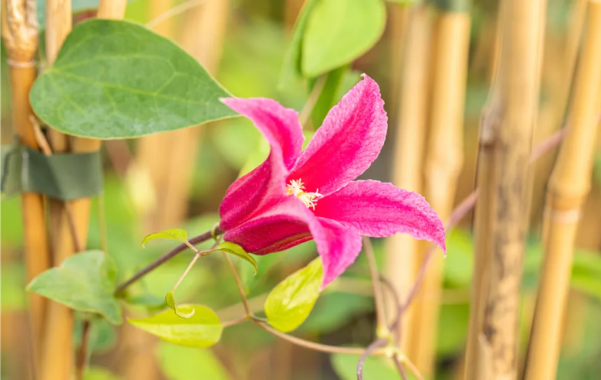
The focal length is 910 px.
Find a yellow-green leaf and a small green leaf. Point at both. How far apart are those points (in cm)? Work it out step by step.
Yellow-green leaf: at (184, 327), depth ≈ 25.2 cm
Small green leaf: at (124, 85), depth ≈ 25.0 cm
Gap in the image plane ≈ 6.9 cm
Depth gap = 25.2 - 25.0 = 0.2 cm
Total distance = √(gap in the image plane² + depth gap²) = √(6.9² + 0.2²) = 6.9 cm
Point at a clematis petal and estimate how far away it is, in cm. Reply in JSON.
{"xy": [383, 211], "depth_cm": 22.1}
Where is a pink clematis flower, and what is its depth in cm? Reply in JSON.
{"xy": [321, 185], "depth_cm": 23.0}
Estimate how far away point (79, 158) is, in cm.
26.2
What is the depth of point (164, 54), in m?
0.25
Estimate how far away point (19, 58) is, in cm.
25.1
